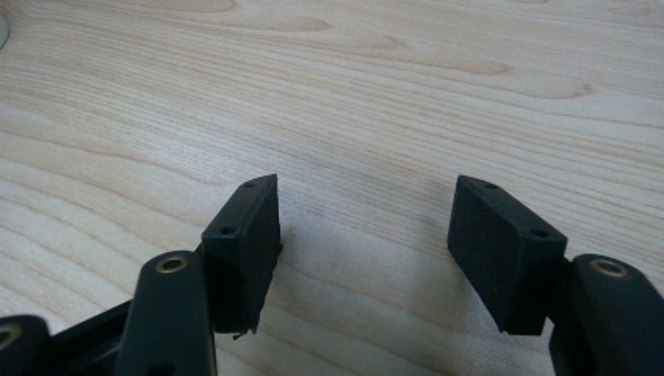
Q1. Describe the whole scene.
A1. Two black gripper fingers reach in from the bottom of the view, held apart over a light wood-grain surface. There is nothing between them, and the surface is mostly bare. A small part of a pale, rounded object shows at the upper left edge.

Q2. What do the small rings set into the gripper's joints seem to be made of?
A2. Brass-coloured metal

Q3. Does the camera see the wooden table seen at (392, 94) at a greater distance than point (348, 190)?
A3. Yes.

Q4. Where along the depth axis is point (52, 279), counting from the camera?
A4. 0.105 m.

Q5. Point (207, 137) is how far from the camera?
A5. 0.132 m.

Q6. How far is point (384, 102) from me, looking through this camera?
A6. 0.140 m.

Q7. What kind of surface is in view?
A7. A pale wood-grain tabletop

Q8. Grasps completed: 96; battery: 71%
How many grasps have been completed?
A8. 96 grasps have been completed.

